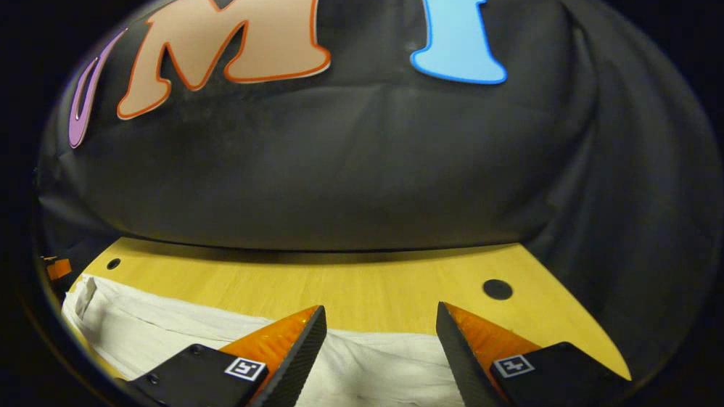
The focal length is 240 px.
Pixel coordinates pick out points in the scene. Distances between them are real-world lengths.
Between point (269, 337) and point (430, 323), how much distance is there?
225 millimetres

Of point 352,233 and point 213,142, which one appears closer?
point 213,142

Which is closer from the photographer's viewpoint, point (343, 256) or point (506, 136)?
point (506, 136)

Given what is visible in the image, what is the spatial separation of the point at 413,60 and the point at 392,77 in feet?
0.138

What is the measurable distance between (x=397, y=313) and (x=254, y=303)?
7.68 inches

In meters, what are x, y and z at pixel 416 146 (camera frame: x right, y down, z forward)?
(0.070, -0.086, 0.294)

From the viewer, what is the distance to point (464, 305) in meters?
0.275

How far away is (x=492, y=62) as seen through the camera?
0.245m

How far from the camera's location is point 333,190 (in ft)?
0.998

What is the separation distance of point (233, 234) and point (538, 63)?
1.992 feet

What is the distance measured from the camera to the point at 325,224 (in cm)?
32.8

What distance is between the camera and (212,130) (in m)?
0.243

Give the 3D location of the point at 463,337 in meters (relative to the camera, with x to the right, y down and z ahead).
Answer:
(0.048, 0.074, 0.087)

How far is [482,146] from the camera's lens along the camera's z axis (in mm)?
301

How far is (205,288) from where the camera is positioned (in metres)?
0.280

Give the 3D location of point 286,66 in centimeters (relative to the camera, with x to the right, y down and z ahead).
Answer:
(-9.4, -18.7, 22.4)

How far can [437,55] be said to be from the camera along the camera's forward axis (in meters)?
0.240

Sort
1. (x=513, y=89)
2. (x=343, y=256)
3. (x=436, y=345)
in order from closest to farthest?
(x=436, y=345), (x=513, y=89), (x=343, y=256)

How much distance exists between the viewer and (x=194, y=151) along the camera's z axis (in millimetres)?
250

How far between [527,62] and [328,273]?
52.3 cm

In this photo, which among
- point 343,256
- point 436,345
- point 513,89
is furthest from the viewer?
point 343,256

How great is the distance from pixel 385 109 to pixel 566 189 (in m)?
0.475

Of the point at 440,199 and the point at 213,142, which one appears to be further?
the point at 440,199
